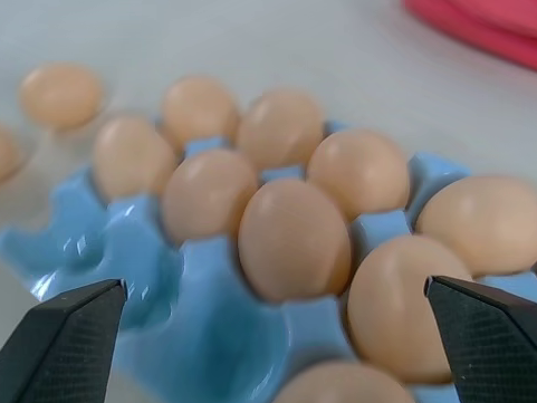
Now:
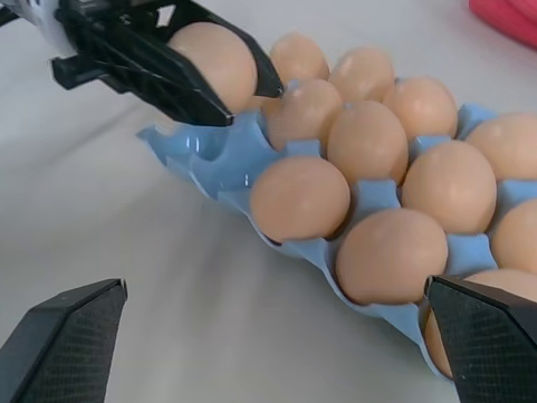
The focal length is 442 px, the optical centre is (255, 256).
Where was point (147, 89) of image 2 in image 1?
moved
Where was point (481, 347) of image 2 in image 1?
on the gripper
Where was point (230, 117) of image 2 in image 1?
moved
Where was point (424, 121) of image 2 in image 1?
[369, 193]
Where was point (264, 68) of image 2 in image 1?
moved
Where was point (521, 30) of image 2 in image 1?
[472, 33]
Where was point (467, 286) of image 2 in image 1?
on the gripper
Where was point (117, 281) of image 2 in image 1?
on the gripper
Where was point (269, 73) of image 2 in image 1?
moved
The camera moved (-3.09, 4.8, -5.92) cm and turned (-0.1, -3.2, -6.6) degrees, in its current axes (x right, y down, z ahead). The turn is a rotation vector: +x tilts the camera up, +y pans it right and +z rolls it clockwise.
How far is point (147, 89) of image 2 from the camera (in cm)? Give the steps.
Same point in image 1: it moved, so can't triangulate
Depth ≈ 19.5 cm
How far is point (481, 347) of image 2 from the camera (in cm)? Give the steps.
Same point in image 1: it moves with the camera, so can't triangulate
Depth ≈ 7.9 cm
